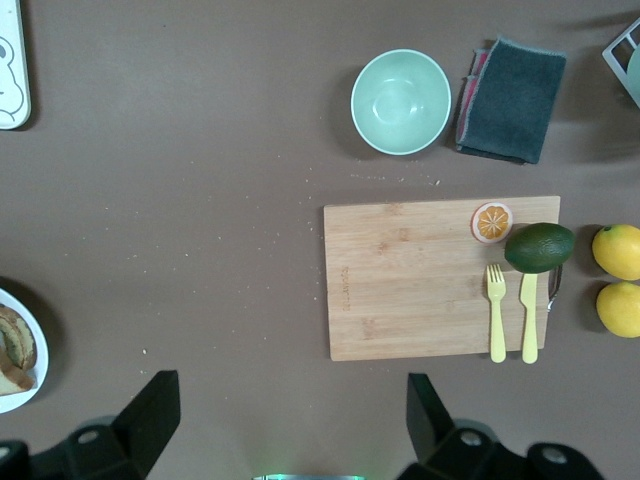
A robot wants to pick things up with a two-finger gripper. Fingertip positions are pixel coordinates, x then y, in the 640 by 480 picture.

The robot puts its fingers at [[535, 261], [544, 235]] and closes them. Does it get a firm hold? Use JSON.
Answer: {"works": false, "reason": "too_narrow"}

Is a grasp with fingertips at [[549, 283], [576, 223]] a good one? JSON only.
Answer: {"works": false, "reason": "slips"}

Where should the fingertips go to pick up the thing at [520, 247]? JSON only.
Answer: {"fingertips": [[527, 277], [553, 217]]}

